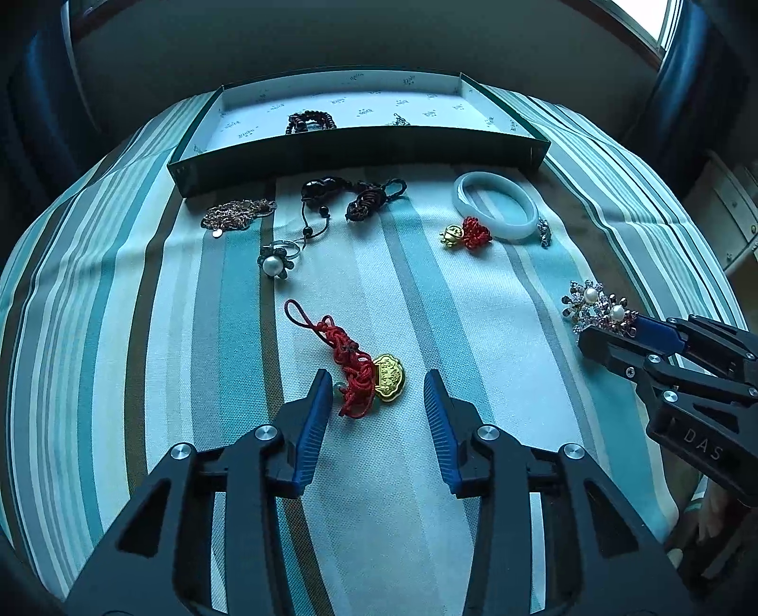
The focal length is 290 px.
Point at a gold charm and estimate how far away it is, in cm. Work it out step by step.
Position in the image: (391, 375)
Opposite edges: (376, 379), (405, 376)
Size in pixels = √((405 - 376)² + (379 - 376)²) = 29 px
Actual size ≈ 1.3 cm
Distance from the camera = focal length · actual size / size in pixels = 290 · 1.3 / 29 = 13.0 cm
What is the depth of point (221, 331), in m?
0.135
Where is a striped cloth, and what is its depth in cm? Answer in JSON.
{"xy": [146, 332], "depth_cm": 12.9}
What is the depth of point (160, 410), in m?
0.110
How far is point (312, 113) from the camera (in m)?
0.232
